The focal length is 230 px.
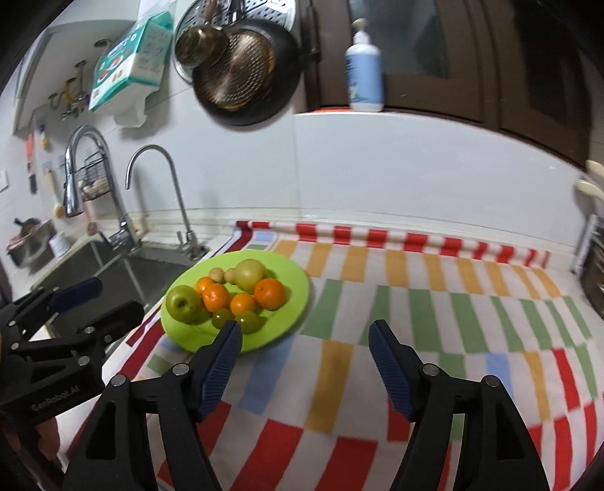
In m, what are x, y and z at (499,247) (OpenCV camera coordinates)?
(0.381, -0.025, 0.339)

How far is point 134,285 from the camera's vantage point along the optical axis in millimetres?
410

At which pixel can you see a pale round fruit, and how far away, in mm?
(250, 275), 311 mm

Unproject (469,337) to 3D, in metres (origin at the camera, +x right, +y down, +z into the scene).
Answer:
(0.211, 0.100, 0.233)

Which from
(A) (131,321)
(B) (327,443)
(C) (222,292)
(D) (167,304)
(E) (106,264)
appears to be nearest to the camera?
(A) (131,321)

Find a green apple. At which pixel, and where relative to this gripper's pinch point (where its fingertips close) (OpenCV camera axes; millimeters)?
(184, 302), offset (-154, 17, 132)

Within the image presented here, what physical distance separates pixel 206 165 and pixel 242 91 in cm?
20.2

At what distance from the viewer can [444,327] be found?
25.4 cm

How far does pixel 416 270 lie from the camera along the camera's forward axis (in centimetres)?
36.1

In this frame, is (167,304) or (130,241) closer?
(167,304)

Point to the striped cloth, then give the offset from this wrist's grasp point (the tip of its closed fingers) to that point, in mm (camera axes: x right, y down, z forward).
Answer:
[434,321], offset (169, 45, 136)

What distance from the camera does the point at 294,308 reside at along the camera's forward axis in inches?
11.36

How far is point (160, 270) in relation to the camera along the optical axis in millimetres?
451

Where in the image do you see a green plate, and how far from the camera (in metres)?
(290,302), 0.301 metres

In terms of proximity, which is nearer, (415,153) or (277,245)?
(415,153)

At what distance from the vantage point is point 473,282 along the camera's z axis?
0.318 meters

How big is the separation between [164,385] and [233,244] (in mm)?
436

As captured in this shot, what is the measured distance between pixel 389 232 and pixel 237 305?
288mm

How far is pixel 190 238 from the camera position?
0.452 meters

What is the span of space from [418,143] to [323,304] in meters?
0.308

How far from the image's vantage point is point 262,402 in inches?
7.74
